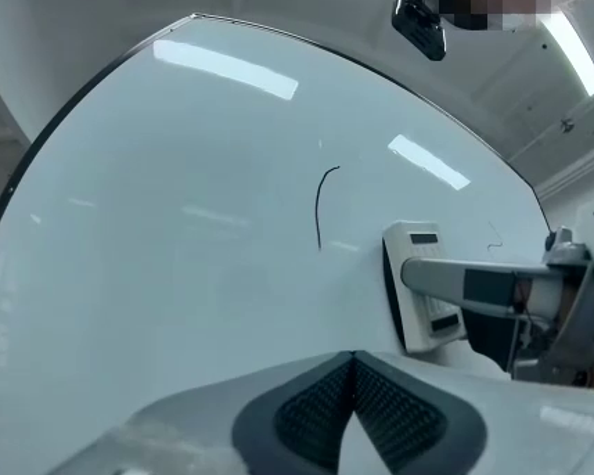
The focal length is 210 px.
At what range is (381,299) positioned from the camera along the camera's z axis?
169mm

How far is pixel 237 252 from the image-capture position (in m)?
0.16

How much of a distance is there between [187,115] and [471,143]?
51.1 cm

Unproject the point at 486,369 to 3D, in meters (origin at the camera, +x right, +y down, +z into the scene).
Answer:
(0.225, 0.167, 0.163)

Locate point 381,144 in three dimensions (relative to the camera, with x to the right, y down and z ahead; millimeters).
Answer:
(105, -122, 242)

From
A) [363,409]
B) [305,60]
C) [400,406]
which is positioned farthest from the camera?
[305,60]

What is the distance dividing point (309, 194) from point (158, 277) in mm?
138

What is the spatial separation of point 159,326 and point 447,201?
34.3 centimetres

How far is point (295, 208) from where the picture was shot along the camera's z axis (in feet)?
0.60

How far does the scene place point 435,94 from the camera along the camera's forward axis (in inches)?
46.90

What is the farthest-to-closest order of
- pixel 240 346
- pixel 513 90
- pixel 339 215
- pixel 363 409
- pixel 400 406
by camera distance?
pixel 513 90 → pixel 339 215 → pixel 240 346 → pixel 363 409 → pixel 400 406

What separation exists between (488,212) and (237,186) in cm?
38.7

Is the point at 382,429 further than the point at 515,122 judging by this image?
No

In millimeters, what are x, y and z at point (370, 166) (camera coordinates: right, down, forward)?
(82, -82, 222)

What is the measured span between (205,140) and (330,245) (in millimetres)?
150

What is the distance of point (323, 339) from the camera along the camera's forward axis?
148 mm

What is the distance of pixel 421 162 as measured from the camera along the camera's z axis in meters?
0.25

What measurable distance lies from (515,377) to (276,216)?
0.21 metres

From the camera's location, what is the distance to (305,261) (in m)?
0.17

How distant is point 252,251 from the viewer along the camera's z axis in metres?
0.16

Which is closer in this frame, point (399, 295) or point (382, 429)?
point (382, 429)

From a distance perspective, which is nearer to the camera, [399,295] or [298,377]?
[298,377]

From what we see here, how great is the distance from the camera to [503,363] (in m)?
0.10
